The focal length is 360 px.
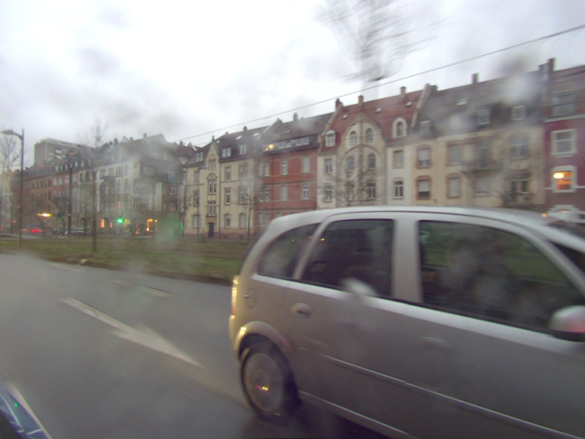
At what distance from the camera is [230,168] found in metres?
57.1

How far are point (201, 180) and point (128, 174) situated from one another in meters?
23.2

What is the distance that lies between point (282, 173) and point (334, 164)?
8.31m

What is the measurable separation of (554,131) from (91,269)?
3697 centimetres

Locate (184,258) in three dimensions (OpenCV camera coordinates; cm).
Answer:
(-364, 128, 1232)

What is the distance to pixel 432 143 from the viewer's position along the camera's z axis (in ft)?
126

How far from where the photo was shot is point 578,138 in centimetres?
3100

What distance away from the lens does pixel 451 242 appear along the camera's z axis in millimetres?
2001

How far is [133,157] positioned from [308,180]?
43.3 m

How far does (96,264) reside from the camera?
12405mm

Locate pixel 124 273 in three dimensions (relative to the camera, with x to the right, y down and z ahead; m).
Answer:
(-4.71, 1.47, 10.26)

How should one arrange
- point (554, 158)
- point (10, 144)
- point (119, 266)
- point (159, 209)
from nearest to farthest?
point (119, 266) → point (10, 144) → point (554, 158) → point (159, 209)

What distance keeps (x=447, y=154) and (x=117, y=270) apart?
34.4 meters

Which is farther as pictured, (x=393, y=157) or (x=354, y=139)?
(x=354, y=139)

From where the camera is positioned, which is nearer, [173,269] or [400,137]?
[173,269]

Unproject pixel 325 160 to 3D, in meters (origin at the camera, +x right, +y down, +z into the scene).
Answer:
(4.23, -7.33, 46.31)

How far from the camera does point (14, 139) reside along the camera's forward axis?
24.5 meters

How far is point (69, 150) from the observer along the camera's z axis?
15218mm

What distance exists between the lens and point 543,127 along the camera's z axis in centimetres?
3248

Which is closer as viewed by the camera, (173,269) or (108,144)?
(173,269)

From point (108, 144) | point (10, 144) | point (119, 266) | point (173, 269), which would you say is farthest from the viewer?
point (10, 144)

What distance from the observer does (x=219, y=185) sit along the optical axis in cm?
5779

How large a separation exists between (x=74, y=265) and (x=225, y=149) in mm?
46959
